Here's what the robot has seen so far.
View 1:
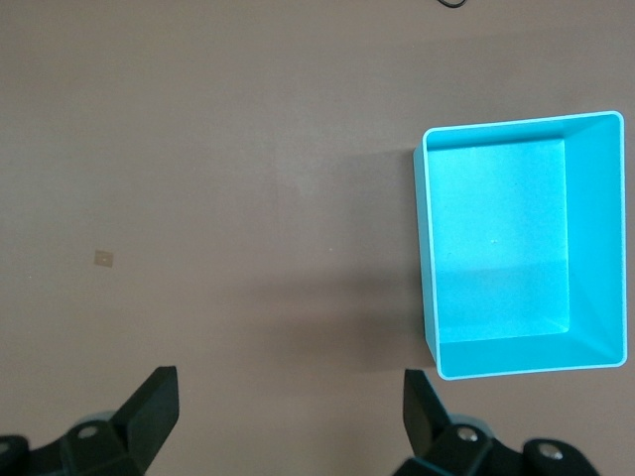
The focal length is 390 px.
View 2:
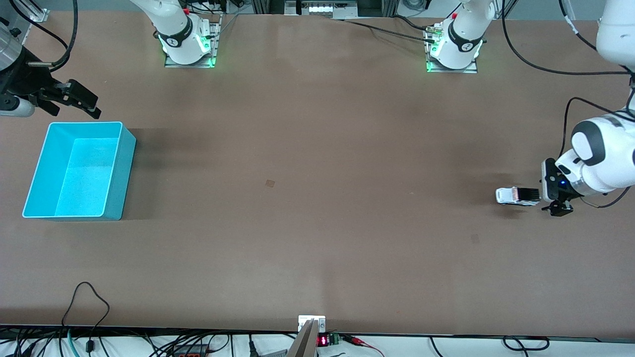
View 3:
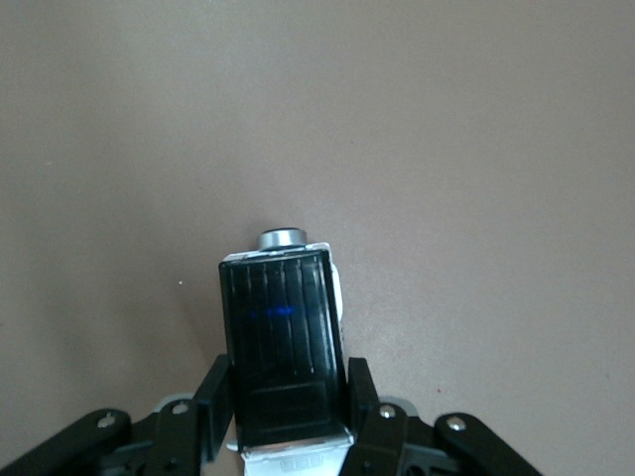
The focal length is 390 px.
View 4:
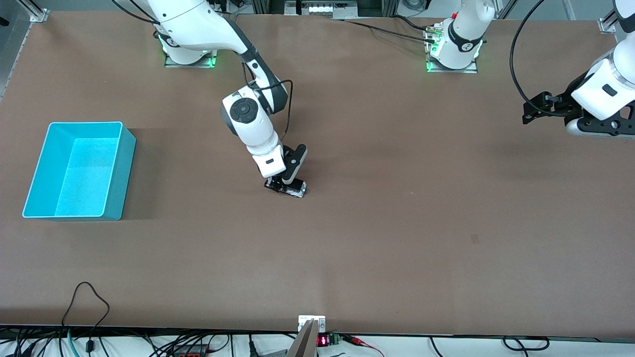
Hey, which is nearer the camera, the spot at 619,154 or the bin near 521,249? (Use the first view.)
Of the spot at 619,154 and the bin near 521,249, the shallower in depth is the spot at 619,154.
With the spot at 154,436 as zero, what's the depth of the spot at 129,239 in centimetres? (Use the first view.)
The distance from the camera to the spot at 129,239 exceeds that to the spot at 154,436 by 46.0 cm.
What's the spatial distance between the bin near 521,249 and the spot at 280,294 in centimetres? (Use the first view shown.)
As the crow flies, the bin near 521,249 to the spot at 280,294 is 37.0 cm.
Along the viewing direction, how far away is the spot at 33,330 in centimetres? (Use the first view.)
The camera's distance to the spot at 33,330 comes out to 60.4 cm.
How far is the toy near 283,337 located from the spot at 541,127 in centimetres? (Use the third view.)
The 3D distance between the toy near 283,337 and the spot at 541,127 comes to 19.3 cm.
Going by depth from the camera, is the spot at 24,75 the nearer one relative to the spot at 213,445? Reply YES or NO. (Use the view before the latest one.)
NO.
